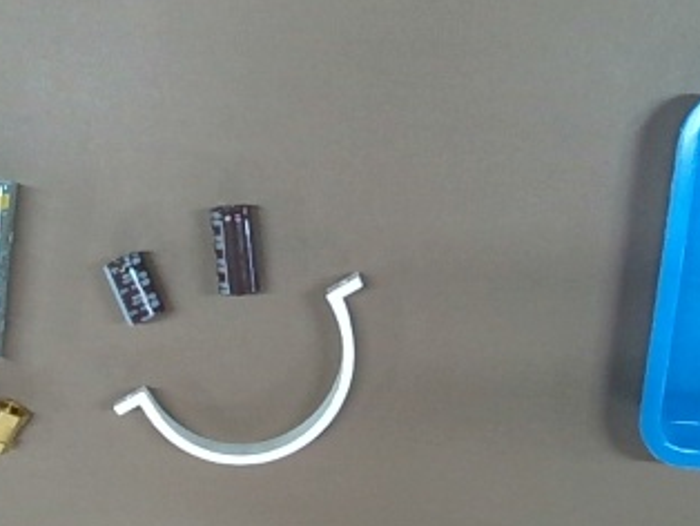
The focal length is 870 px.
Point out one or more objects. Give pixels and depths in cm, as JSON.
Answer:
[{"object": "blue tray", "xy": [698, 286], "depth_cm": 64.6}]

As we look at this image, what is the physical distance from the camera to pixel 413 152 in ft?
2.029

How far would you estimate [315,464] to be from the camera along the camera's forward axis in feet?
2.108

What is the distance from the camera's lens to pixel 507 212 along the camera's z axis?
62.9cm

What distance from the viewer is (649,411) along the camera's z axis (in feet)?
2.038

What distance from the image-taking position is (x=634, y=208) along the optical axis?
63.6 centimetres

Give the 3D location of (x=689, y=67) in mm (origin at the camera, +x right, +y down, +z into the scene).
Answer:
(233, -134, 626)

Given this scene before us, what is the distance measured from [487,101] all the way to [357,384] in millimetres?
221

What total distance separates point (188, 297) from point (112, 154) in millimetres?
115

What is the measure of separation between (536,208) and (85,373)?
13.65 inches

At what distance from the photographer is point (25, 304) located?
1.999 ft

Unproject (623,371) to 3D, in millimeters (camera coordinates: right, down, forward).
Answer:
(198, 80, 652)

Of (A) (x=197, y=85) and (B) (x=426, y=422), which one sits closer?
(A) (x=197, y=85)

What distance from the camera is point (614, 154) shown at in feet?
2.067

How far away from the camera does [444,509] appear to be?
0.655 metres

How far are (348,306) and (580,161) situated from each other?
0.629 ft

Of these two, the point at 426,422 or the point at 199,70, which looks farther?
the point at 426,422
